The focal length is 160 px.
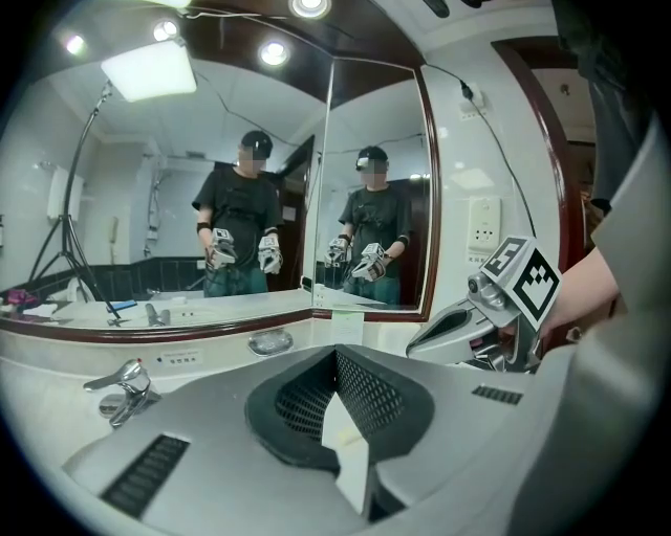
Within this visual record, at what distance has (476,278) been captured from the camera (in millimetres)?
156

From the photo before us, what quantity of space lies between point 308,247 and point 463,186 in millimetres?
891

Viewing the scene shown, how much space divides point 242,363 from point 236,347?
5.9 cm

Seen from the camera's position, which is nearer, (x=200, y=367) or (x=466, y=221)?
(x=200, y=367)

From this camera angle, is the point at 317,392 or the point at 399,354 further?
the point at 399,354

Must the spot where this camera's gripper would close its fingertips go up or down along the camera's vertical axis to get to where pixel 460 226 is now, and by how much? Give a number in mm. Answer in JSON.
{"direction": "up", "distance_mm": 172}

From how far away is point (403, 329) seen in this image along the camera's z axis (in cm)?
43.2

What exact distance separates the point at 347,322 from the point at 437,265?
334mm

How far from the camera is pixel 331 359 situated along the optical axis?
98 mm

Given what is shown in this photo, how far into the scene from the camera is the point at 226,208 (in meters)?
0.764

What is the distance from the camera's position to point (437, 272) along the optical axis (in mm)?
447

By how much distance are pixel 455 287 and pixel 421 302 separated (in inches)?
4.53

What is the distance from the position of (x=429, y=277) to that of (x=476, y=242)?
0.579 feet

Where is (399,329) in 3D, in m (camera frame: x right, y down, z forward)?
(0.202, 0.188, 0.433)

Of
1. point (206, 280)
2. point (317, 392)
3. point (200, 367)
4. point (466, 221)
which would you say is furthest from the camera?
point (206, 280)

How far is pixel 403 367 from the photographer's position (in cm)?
6.6

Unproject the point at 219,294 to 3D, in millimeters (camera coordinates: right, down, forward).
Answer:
(-678, 169, 827)

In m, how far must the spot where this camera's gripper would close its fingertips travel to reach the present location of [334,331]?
0.353

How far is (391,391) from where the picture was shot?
5.3 cm

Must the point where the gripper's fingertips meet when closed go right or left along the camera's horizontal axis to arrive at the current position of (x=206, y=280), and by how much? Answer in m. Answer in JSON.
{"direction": "left", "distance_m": 0.775}

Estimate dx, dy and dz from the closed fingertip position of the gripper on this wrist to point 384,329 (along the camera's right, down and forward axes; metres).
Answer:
(0.147, 0.135, 0.334)

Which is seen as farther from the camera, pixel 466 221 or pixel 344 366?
pixel 466 221

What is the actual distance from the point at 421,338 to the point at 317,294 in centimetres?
33.8

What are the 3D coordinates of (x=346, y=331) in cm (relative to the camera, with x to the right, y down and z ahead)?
(4.0, 18.7, 43.4)

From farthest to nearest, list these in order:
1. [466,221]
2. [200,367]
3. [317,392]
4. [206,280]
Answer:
1. [206,280]
2. [466,221]
3. [200,367]
4. [317,392]

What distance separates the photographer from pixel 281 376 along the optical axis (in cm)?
6.3

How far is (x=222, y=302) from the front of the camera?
76.6cm
